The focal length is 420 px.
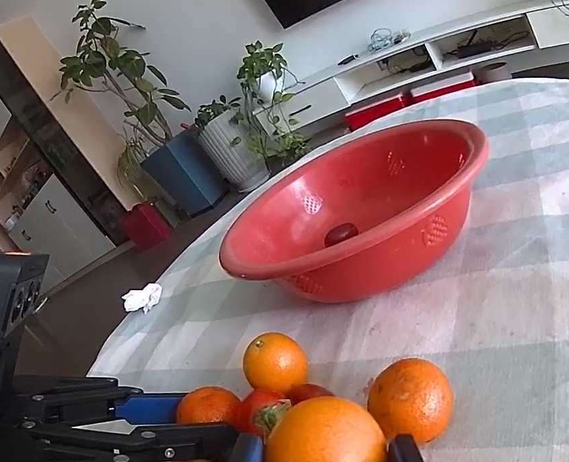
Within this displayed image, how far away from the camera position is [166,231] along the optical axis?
116.16 inches

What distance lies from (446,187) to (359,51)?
2.267 m

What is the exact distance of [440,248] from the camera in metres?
0.230

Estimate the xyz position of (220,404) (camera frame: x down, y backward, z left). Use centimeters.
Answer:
(9.3, -21.1, 3.6)

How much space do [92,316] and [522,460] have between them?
291.2 cm

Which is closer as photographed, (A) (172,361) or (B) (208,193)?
(A) (172,361)

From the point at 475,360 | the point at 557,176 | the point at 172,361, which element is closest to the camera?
the point at 475,360

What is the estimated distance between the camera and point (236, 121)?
2.407 metres

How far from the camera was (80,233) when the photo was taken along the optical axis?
3619 mm

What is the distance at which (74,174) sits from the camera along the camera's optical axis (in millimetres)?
3228

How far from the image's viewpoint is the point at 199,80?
2.595 metres

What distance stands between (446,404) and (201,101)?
9.116 ft

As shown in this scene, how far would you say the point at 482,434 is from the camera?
0.457 ft

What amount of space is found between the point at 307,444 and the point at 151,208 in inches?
116.72

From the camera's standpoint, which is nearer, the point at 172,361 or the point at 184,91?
the point at 172,361

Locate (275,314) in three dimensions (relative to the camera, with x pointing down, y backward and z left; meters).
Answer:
(0.062, -0.306, 0.007)

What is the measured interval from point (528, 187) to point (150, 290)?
1.305 feet

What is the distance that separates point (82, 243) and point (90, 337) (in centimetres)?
166.8

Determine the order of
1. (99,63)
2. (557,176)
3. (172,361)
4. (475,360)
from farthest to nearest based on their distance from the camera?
(99,63), (172,361), (557,176), (475,360)

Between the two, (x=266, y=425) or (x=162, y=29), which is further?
(x=162, y=29)

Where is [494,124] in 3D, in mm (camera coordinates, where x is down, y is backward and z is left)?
(-124, -390, -212)

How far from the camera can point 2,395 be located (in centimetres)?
14.7

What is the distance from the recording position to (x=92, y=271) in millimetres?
3833
